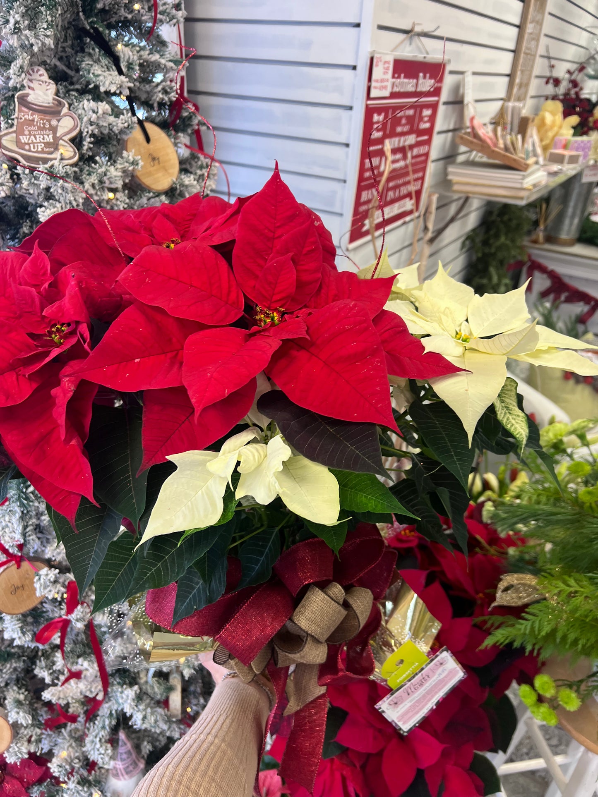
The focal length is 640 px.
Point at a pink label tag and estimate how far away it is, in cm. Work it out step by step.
Pixel: (422, 692)
Edge pixels: (389, 721), (456, 660)
Span in pixels = √((456 - 389)² + (721 - 660)²) = 91 px
Real span ≈ 10.0 cm
Distance = focal length × real span / span in pixels = 640 × 10.0 / 91 = 70.3 cm
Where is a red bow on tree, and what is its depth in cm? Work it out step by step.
Pixel: (73, 673)
Edge pixels: (68, 582), (76, 720)
Span in pixels = √((76 - 68)² + (720 - 582)²) = 138 px
Real span ≈ 22.5 cm
Distance = focal length × real span / span in pixels = 640 × 22.5 / 138 = 104.3 cm
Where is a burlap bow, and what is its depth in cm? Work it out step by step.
Pixel: (308, 640)
Edge pixels: (246, 681), (367, 589)
Span in pixels = √((367 - 246)² + (681 - 589)²) = 152 px
Real span ≈ 15.0 cm
Distance = focal length × real span / span in pixels = 640 × 15.0 / 152 = 63.2 cm
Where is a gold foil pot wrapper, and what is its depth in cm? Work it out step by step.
Pixel: (148, 642)
Edge pixels: (106, 639), (215, 645)
Span in pixels = √((215 - 106)² + (645 - 639)²) = 109 px
Real span ≈ 12.0 cm
Distance = focal length × real span / span in pixels = 640 × 12.0 / 109 = 70.5 cm
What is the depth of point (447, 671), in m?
0.716
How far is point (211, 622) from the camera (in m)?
0.619
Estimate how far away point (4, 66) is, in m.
0.845
